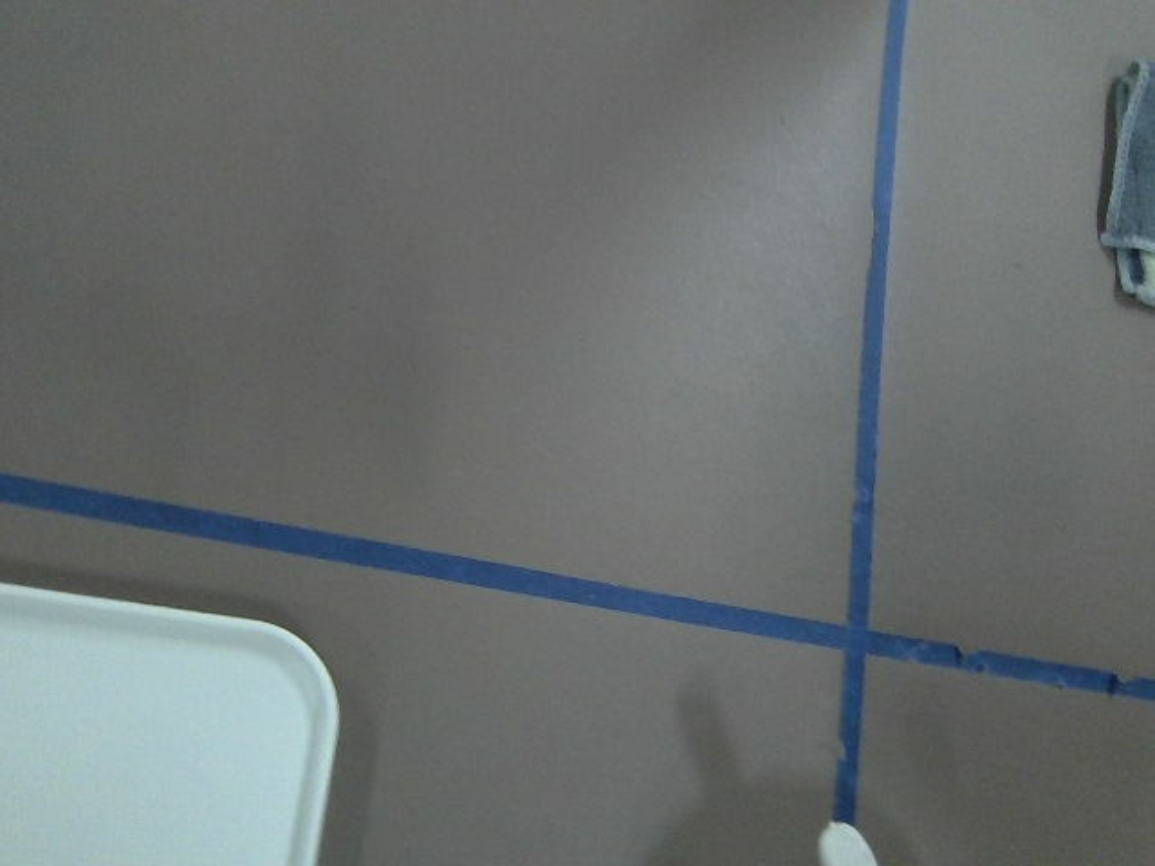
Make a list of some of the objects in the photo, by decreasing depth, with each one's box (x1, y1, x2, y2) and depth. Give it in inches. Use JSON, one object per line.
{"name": "gray cloth", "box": [1101, 61, 1155, 305], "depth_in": 16.2}
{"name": "white tray", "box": [0, 585, 337, 866], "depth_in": 11.3}

